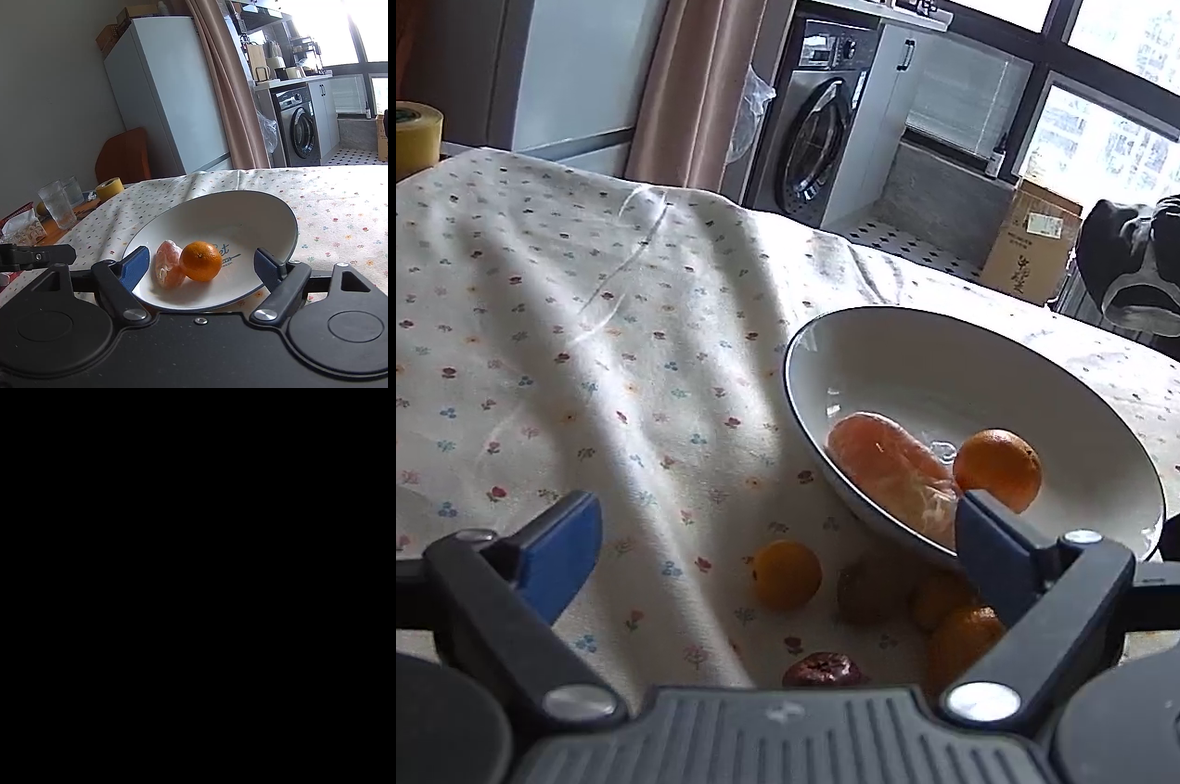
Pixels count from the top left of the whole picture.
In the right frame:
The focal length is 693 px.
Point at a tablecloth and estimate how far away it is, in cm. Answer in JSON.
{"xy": [466, 350], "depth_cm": 31.3}
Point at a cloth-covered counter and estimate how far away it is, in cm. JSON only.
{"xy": [419, 350], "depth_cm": 30.1}
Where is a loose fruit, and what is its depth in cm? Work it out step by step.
Pixel: (788, 575)
Endpoints: (751, 580), (824, 573)
Span in the image = sqrt((824 - 751)^2 + (580 - 573)^2) = 73 px
Real span ≈ 2.7 cm
Depth = focal length * real span / span in the image = 693 * 2.7 / 73 = 25.6 cm
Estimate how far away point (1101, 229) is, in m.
1.210
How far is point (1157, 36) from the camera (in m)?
2.259
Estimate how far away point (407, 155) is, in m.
0.435
